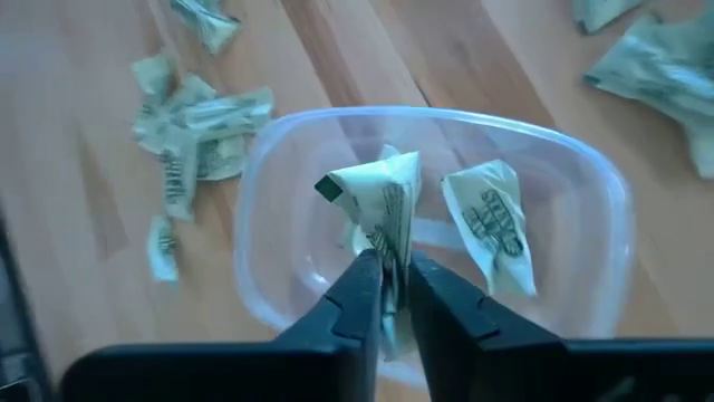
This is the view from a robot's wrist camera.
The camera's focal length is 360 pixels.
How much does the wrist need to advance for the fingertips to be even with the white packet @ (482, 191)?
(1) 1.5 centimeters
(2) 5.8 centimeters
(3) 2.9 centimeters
(2) 5.8 centimeters
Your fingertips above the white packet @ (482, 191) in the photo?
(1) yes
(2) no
(2) no
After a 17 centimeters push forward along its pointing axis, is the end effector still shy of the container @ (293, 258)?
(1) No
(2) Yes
(1) No
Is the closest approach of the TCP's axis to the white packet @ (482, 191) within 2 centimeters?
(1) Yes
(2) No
(2) No
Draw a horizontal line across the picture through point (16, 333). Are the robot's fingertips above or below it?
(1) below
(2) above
(2) above
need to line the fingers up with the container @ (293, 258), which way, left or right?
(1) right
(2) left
(2) left
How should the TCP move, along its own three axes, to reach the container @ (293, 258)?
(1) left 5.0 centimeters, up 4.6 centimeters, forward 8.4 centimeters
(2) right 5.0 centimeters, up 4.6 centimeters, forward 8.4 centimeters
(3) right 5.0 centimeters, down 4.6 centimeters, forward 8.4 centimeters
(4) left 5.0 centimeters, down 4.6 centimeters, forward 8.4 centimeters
(4) left 5.0 centimeters, down 4.6 centimeters, forward 8.4 centimeters
